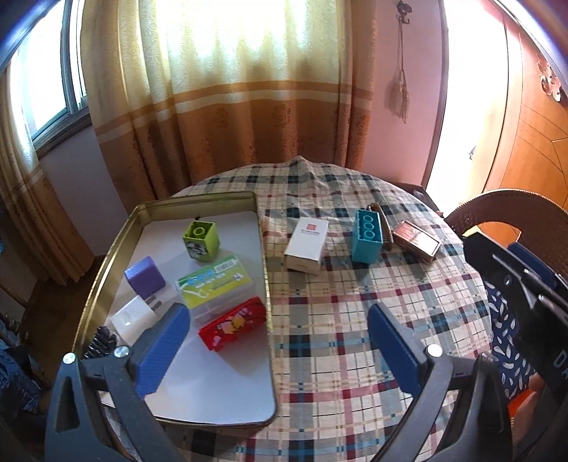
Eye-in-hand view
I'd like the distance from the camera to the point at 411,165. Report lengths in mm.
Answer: 879 mm
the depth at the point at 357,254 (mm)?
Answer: 253 mm
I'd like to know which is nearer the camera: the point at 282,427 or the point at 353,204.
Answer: The point at 282,427
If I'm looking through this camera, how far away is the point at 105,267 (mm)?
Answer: 199 mm
